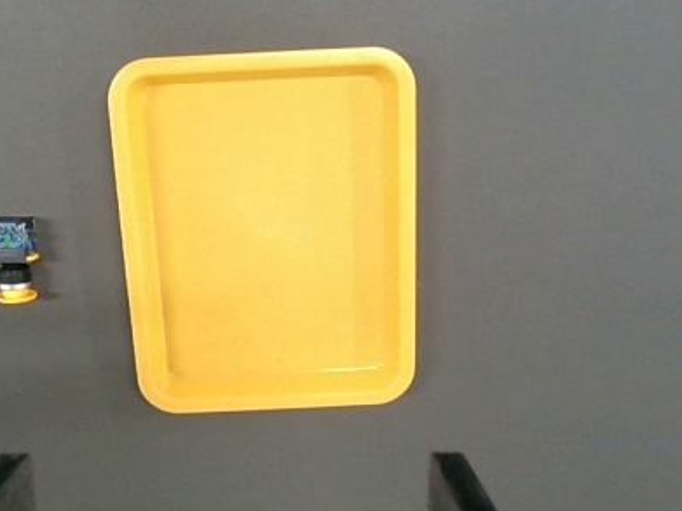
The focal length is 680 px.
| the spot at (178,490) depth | 70.0 cm |
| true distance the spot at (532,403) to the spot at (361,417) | 17.4 cm |
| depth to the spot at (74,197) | 60.8 cm |
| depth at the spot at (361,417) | 69.7 cm |
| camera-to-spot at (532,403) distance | 71.2 cm |
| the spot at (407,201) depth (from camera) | 61.2 cm |
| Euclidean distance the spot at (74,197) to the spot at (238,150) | 16.1 cm |
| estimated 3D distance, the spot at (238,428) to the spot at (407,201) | 28.8 cm |
